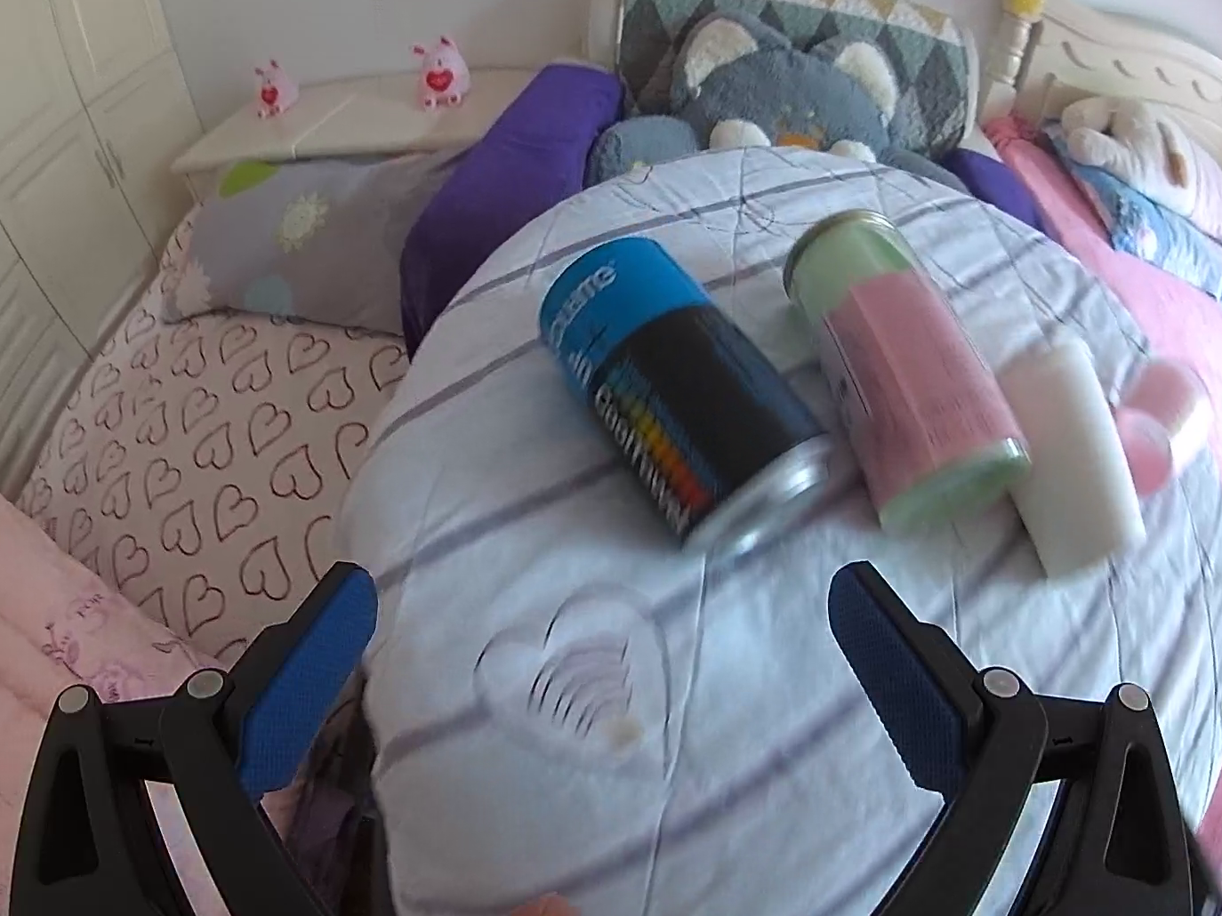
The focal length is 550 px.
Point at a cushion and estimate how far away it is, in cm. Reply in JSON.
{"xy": [529, 163], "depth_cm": 64.1}
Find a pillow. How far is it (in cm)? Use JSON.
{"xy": [301, 239], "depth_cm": 82.8}
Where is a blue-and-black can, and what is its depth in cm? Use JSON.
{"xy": [722, 444], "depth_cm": 15.8}
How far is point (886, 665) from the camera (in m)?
0.08
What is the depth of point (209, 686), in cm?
6.2
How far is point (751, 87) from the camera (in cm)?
73.4
